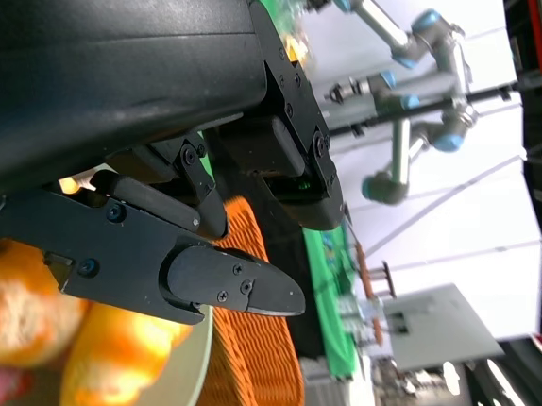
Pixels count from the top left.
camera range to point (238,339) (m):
0.49
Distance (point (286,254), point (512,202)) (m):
1.64
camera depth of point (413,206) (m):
2.09
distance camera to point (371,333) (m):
1.14
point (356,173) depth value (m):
2.23
